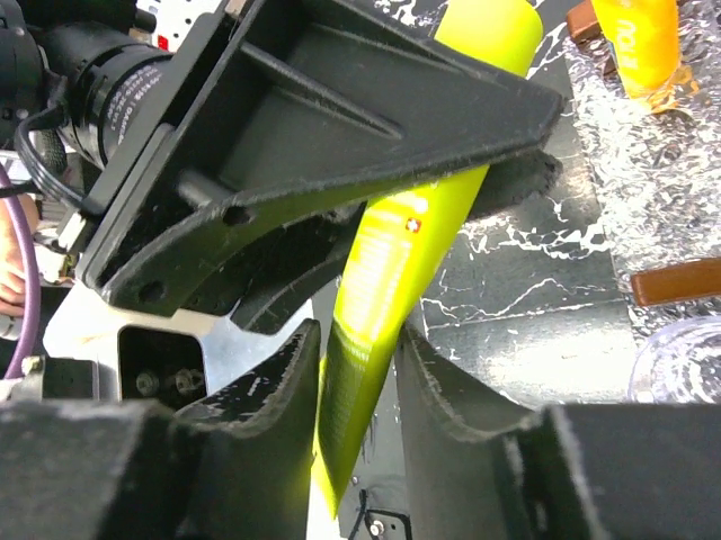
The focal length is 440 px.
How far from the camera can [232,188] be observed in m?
0.122

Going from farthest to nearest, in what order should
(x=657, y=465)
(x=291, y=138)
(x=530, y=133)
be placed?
(x=291, y=138) → (x=530, y=133) → (x=657, y=465)

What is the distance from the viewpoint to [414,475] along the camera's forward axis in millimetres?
109

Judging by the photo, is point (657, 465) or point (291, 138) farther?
point (291, 138)

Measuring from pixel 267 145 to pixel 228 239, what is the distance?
28mm

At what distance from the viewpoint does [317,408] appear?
0.456ft

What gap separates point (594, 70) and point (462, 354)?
25.1cm

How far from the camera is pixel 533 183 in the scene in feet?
0.433

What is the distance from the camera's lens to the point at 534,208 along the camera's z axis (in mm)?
369

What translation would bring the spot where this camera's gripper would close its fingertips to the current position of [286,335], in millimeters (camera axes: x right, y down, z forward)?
(-101, 61, 428)

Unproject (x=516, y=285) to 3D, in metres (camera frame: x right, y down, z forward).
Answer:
(0.130, 0.009, 0.378)

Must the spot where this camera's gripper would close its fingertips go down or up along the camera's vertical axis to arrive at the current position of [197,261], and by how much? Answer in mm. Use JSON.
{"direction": "up", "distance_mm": 23}

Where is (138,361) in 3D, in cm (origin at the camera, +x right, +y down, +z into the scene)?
(-8.0, 3.0, 15.3)

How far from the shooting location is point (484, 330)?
1.298 feet

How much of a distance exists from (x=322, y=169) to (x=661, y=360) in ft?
0.765

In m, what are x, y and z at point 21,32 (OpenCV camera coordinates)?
(-0.115, -0.081, 0.146)

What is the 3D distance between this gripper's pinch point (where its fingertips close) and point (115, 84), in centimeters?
12.0

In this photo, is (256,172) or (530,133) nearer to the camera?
(530,133)

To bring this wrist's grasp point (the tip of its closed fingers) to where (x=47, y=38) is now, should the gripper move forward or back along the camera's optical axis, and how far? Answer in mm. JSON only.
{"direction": "forward", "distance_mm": 20}

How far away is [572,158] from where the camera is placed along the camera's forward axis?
34.9cm

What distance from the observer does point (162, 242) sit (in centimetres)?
11.1

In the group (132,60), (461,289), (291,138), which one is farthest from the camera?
(461,289)

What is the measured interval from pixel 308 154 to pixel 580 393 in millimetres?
312

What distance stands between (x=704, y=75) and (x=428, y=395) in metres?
0.264

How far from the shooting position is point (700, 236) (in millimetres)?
237

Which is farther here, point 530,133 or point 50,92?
point 50,92

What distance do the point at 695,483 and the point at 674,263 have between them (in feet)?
0.856
